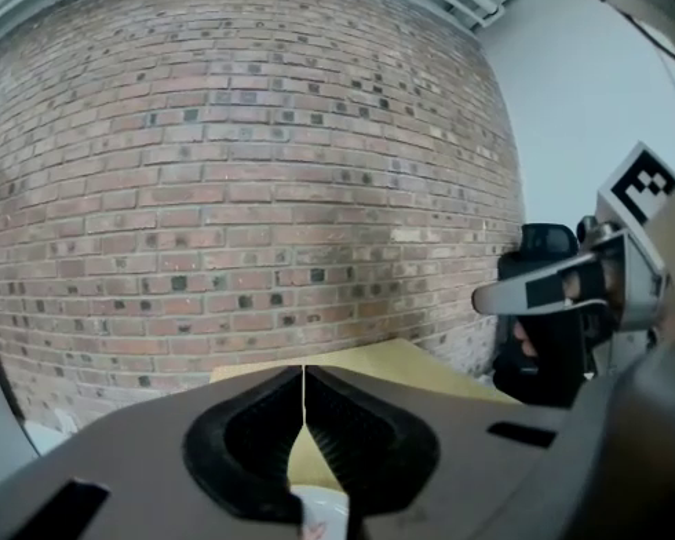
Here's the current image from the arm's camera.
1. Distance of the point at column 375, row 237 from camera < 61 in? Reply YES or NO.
YES
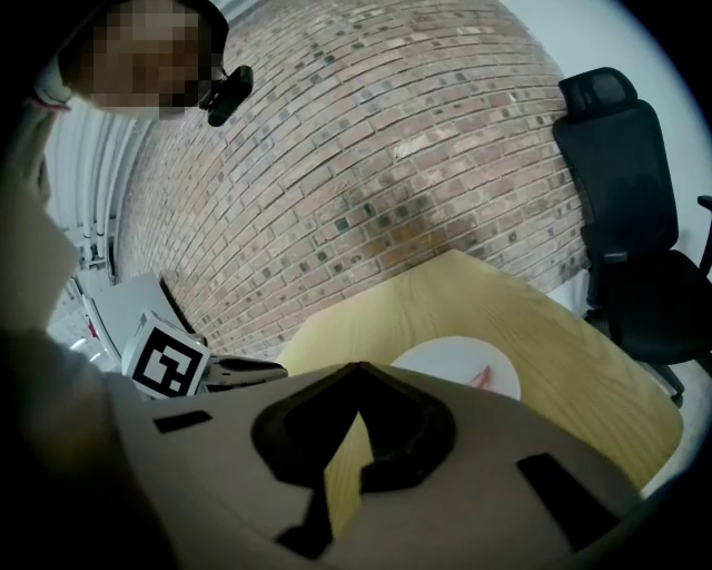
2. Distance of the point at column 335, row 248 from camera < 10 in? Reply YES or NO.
NO
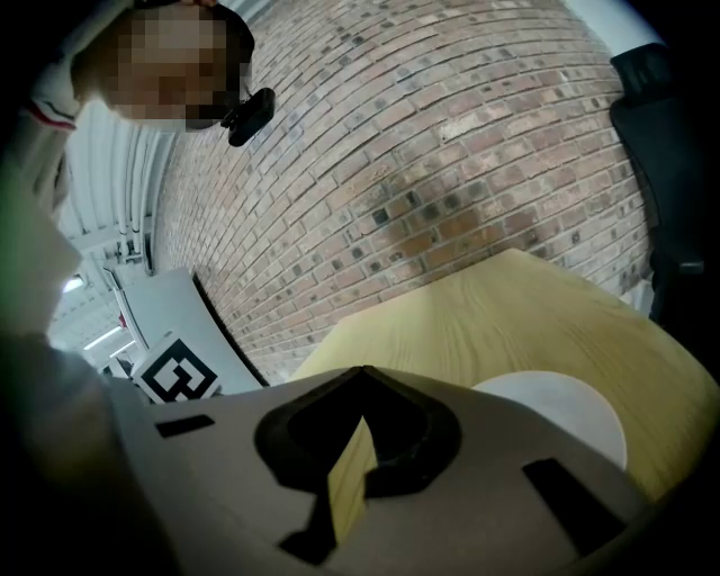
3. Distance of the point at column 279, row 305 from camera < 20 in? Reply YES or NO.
NO
